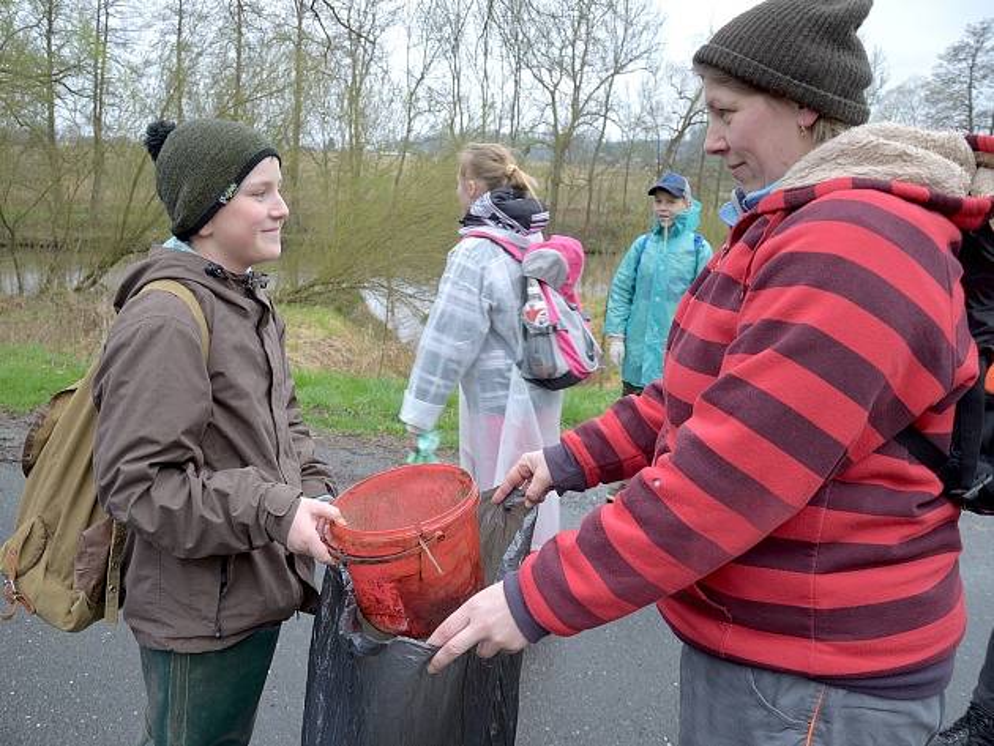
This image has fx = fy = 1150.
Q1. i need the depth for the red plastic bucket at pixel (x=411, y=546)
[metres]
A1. 1.756 m

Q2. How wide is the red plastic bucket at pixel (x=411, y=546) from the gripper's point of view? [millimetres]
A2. 270 mm

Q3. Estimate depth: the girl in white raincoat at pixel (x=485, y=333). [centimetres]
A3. 302.3 cm

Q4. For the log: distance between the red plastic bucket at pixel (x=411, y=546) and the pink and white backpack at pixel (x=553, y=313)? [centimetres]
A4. 135.9 cm

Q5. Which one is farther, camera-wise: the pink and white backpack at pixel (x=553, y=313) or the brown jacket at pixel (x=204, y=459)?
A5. The pink and white backpack

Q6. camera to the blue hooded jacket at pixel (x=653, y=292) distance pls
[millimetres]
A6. 4274 mm

